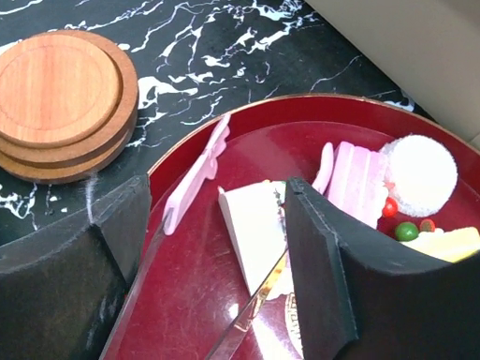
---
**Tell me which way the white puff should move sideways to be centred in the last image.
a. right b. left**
b

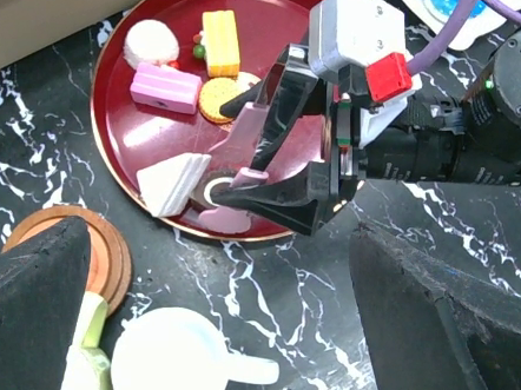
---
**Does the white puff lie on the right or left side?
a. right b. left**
b

